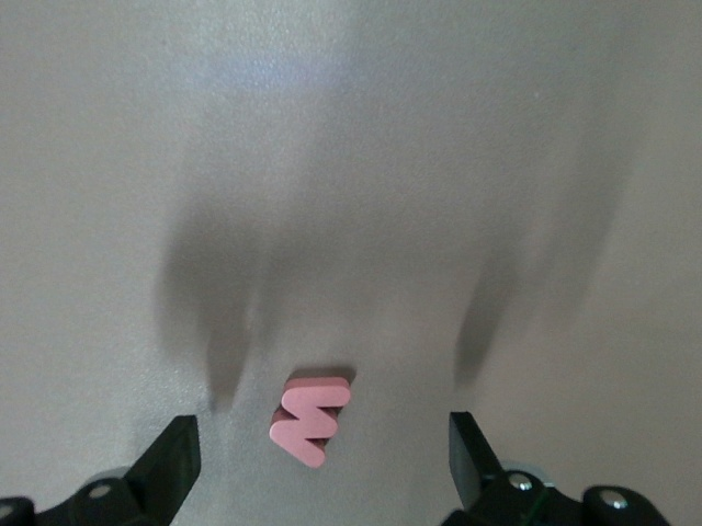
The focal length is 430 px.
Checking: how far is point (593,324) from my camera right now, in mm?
~169 mm

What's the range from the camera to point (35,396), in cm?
~15.4 cm

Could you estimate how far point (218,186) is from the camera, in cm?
~14.4 cm

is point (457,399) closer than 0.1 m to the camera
no

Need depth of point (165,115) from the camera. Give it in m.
~0.138 m

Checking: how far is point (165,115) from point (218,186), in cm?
~2.8 cm

